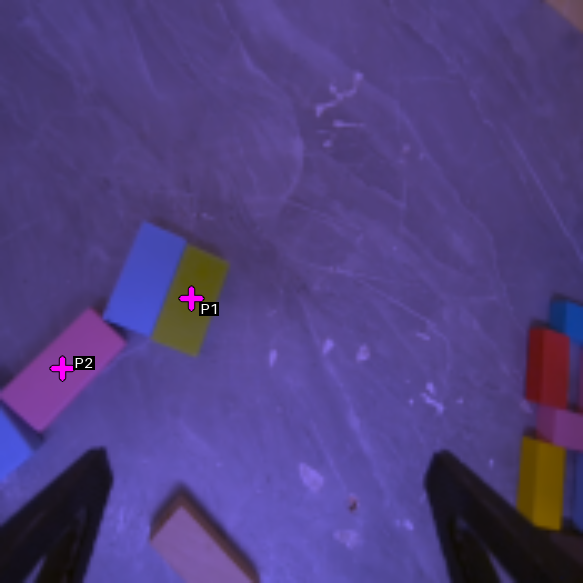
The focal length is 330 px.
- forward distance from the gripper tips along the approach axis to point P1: 11.7 cm
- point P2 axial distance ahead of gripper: 7.9 cm
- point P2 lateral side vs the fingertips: left
